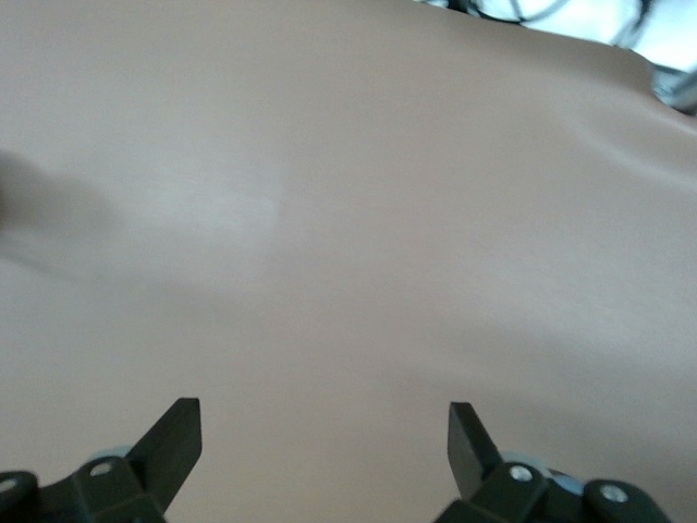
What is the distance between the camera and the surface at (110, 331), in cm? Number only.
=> 51.9
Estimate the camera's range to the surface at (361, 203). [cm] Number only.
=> 50.1
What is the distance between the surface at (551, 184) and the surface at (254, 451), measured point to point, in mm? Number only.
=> 475
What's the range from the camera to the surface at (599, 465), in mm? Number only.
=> 484
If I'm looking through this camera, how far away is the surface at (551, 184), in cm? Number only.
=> 48.9
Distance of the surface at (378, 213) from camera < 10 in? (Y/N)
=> N
